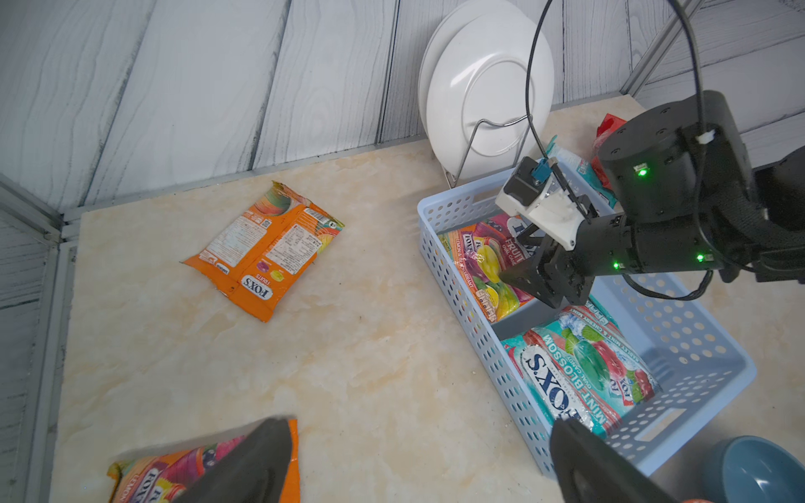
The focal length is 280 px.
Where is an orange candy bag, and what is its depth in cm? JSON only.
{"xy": [264, 250], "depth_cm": 37.1}
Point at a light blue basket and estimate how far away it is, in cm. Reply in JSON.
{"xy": [702, 369], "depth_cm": 33.5}
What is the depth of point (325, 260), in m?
0.394
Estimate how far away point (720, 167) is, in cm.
17.7
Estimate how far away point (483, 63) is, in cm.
34.4
